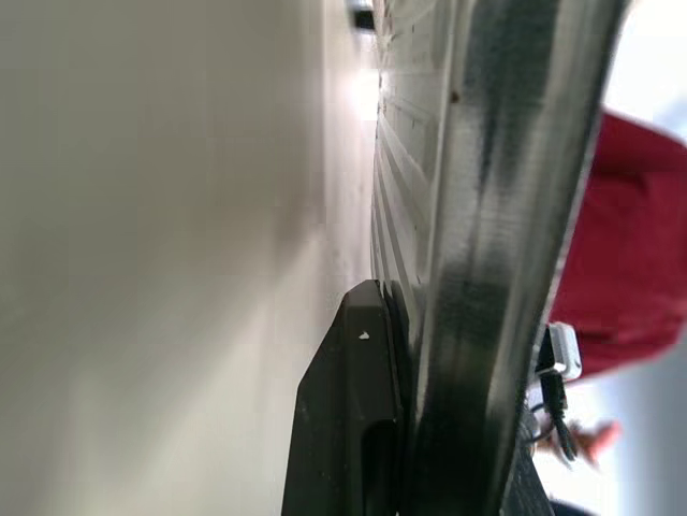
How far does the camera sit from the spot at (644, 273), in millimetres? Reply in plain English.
In camera coordinates, the spot at (644, 273) has a depth of 817 millimetres.
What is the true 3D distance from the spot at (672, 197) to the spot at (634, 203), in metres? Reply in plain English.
The straight-line distance between the spot at (672, 197) and the spot at (634, 203) is 0.071 metres.
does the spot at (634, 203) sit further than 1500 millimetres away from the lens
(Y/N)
N
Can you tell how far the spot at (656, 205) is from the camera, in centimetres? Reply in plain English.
The spot at (656, 205) has a depth from the camera of 78.7 centimetres.
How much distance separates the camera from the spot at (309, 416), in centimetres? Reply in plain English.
The spot at (309, 416) is at a depth of 6.2 centimetres.
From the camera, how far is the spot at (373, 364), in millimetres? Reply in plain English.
The spot at (373, 364) lies at roughly 65 millimetres from the camera.
